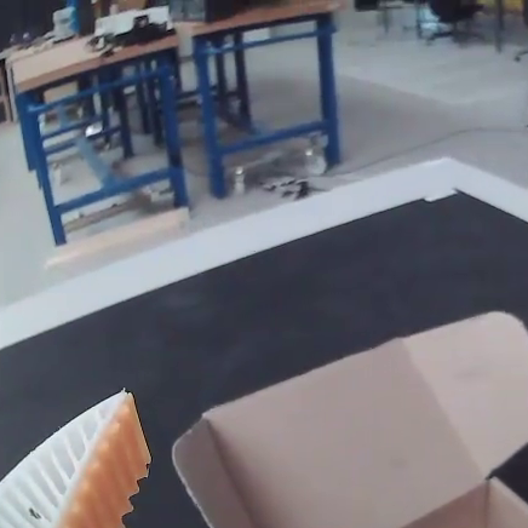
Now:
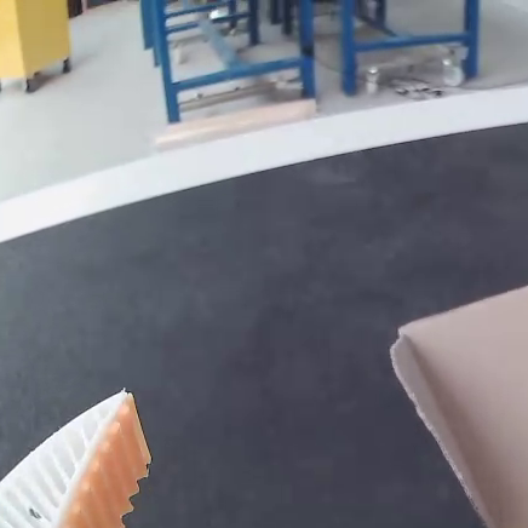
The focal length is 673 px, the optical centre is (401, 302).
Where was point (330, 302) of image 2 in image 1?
[186, 411]
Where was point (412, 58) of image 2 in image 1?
[276, 153]
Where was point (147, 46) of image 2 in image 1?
[30, 168]
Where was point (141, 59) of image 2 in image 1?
[26, 182]
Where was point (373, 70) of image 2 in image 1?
[239, 171]
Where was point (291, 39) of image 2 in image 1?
[161, 148]
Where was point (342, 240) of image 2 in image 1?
[194, 356]
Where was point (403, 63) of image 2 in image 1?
[269, 159]
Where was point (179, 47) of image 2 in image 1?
[60, 167]
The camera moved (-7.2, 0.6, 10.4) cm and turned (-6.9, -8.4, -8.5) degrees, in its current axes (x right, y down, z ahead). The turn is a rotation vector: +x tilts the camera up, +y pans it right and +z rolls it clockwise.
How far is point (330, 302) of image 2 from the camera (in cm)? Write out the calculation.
Match in image 1: (186, 411)
Lens distortion: too large to triangulate
Depth by eye ≈ 60.4 cm
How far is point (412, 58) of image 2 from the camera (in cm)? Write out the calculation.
Match in image 1: (276, 153)
Lens distortion: too large to triangulate
Depth by eye ≈ 356.2 cm
